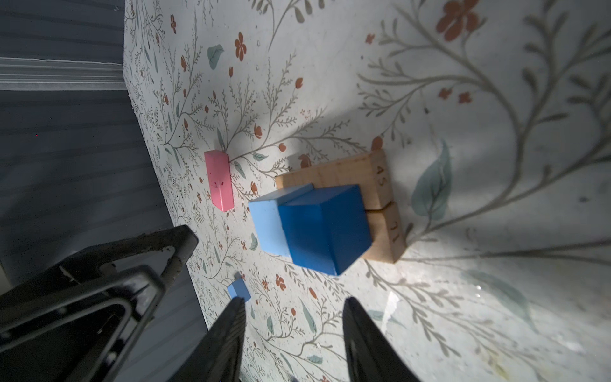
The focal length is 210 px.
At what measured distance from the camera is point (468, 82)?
0.08 meters

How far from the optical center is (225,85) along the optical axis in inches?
7.73

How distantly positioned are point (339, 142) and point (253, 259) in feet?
0.60

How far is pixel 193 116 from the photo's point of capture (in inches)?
10.65

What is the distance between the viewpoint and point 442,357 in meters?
0.11

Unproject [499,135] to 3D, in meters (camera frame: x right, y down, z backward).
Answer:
(0.071, -0.017, -0.074)

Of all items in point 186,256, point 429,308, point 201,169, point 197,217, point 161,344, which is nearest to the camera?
point 429,308

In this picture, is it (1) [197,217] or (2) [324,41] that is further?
(1) [197,217]

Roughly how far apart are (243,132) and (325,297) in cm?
14.9

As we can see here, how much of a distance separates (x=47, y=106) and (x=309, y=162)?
0.70 m

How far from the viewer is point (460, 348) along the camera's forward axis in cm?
10.3

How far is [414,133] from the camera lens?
9.3 centimetres

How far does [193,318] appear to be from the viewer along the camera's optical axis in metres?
0.63

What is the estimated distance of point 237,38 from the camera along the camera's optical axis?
0.545ft

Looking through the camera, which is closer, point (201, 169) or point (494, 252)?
point (494, 252)

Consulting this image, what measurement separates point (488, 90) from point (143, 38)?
0.44m

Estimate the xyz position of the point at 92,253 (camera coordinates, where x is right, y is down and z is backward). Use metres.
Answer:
(-0.127, 0.040, -0.135)

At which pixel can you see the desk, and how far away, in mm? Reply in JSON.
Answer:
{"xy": [463, 297], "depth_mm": 96}
